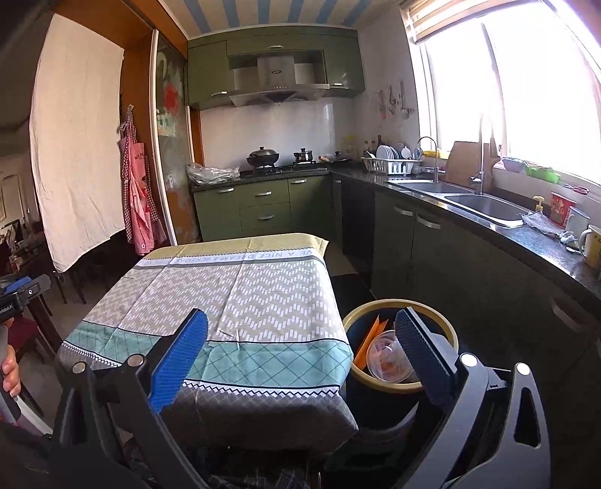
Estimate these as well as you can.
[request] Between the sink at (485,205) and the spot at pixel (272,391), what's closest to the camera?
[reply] The spot at pixel (272,391).
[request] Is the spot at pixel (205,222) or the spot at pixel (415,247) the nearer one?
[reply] The spot at pixel (415,247).
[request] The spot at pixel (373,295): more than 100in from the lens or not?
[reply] No.
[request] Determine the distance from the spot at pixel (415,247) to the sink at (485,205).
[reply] 17.9in.
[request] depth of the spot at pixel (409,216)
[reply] 35.4in.
